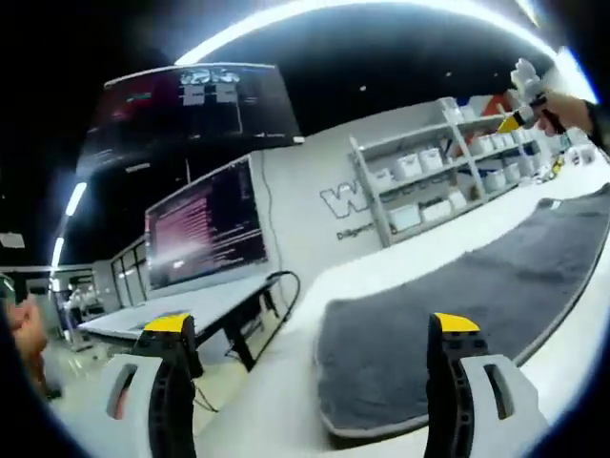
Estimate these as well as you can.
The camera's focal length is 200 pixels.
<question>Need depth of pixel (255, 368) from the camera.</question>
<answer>0.24 metres</answer>
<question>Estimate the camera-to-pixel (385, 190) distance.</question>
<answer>2.19 metres</answer>
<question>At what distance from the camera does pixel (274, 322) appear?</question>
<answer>2.56 metres</answer>
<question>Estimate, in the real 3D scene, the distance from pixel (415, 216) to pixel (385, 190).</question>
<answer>0.57 metres</answer>
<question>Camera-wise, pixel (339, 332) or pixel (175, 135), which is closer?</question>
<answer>pixel (339, 332)</answer>
